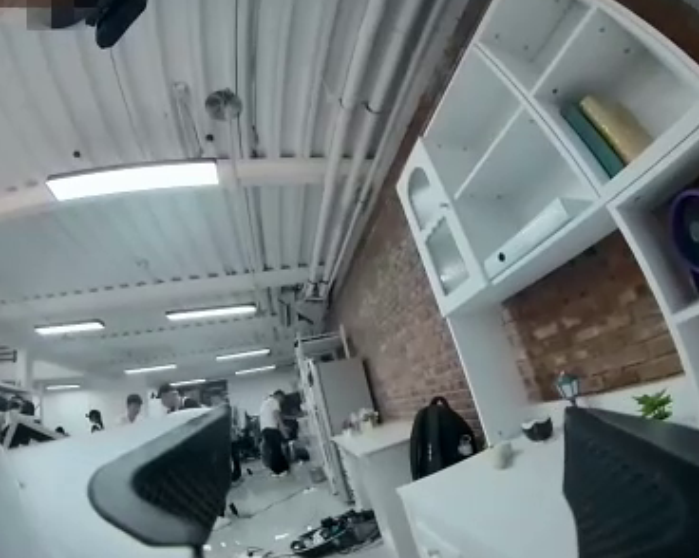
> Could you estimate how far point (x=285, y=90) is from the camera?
1.8 m
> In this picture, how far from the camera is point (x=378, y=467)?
1.6 m
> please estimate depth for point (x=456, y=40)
1.2 m
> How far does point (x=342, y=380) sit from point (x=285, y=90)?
2.9 m
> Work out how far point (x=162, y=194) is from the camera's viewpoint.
2.4 m
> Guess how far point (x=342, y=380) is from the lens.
3.2 m
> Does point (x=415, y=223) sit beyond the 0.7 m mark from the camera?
Yes
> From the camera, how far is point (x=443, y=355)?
1.7 m
